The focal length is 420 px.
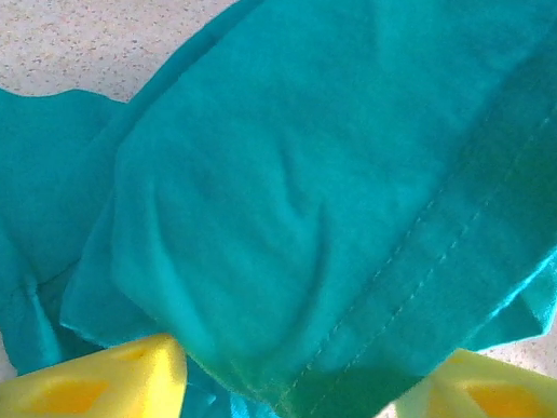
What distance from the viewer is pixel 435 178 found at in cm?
6.8

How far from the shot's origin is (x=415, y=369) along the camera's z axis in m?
0.068

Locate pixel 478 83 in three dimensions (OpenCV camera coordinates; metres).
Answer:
(0.032, -0.020, 0.065)

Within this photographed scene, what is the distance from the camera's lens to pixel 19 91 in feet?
1.006

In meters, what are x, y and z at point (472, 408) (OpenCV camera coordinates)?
(0.029, 0.030, 0.062)

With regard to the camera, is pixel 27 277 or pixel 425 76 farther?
pixel 27 277

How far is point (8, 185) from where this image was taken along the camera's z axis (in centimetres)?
26.3

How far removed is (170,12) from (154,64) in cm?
7.8

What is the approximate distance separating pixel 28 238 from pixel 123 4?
0.251 metres

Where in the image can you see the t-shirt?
(347, 268)

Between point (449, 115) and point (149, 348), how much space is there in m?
0.069

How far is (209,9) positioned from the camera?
434mm

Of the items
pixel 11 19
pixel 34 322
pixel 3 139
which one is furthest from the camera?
pixel 11 19

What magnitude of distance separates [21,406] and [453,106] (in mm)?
82

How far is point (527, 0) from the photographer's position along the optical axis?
0.062 metres

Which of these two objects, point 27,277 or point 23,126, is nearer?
point 27,277

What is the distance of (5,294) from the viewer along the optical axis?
23.5cm

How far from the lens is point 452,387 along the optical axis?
6.8cm
